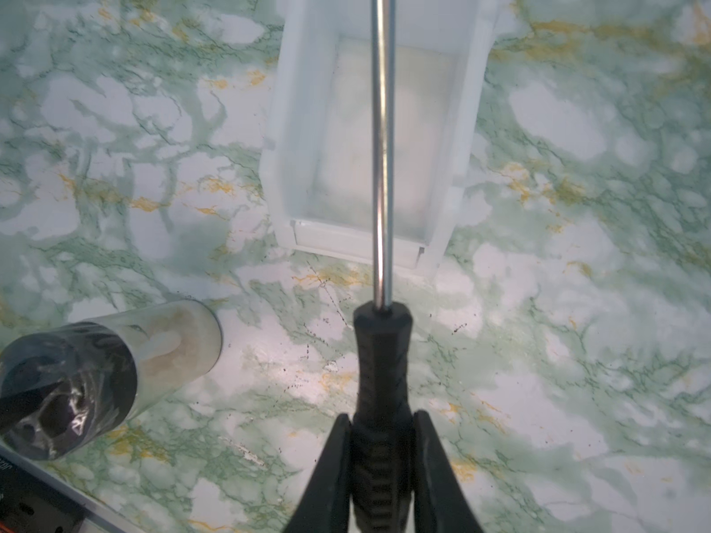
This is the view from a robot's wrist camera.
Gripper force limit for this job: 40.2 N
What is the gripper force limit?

The gripper force limit is 40.2 N.

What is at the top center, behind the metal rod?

A white plastic bin

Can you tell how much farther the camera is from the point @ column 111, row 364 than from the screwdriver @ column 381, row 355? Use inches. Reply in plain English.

3.5 inches behind.

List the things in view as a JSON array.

["tool with metal shaft and black handle", "white plastic bin", "cylindrical container with dark end", "black gripper fingers", "green and white marbled surface", "dark object with a light edge"]

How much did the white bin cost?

The photo can't show what the white bin cost.

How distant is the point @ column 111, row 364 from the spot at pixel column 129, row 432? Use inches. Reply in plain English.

~6.0 inches

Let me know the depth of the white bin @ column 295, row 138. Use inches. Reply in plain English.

Somewhere near 7.8 inches.

